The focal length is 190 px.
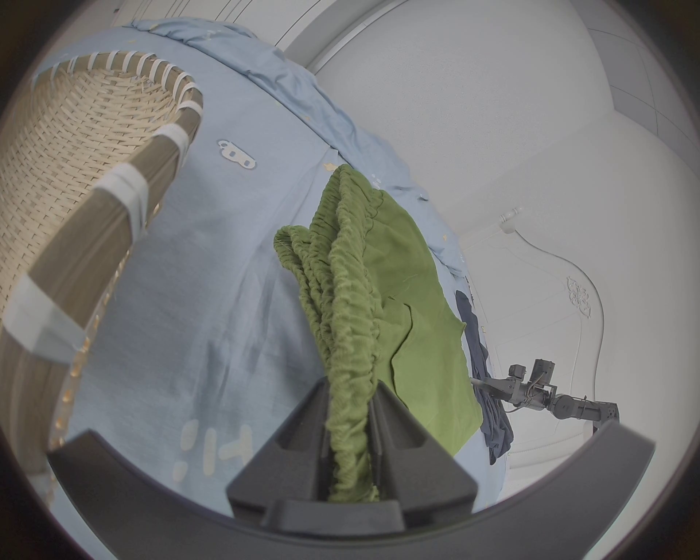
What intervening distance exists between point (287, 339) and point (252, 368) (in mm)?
33

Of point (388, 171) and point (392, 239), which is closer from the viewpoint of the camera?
point (392, 239)

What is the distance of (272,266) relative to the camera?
0.14m

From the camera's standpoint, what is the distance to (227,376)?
0.283ft

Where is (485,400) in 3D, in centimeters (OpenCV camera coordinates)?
(39.1, 34.5, 41.4)

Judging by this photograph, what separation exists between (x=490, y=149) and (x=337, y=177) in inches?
72.07

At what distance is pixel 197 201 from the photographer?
0.373 ft

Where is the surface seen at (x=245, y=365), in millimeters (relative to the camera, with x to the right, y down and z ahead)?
(-62, 50, 97)

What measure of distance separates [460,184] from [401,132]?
0.69 metres

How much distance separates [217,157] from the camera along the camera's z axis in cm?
14.3

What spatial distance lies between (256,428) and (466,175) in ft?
6.22

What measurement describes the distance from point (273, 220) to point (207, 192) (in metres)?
0.06

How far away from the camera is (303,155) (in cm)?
26.8

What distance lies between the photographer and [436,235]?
0.63m

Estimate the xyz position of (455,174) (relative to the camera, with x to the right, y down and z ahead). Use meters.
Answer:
(0.892, -0.889, 1.334)

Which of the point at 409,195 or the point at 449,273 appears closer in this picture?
the point at 409,195

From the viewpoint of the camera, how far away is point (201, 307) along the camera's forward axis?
0.09 metres

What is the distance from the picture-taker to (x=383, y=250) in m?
0.13

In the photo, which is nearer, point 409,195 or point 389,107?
point 409,195

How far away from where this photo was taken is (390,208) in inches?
4.61

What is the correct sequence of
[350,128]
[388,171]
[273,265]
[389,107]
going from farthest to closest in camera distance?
[389,107]
[388,171]
[350,128]
[273,265]

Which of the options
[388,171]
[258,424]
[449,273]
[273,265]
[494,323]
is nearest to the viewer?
[258,424]

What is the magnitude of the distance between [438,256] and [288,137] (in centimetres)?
62.7
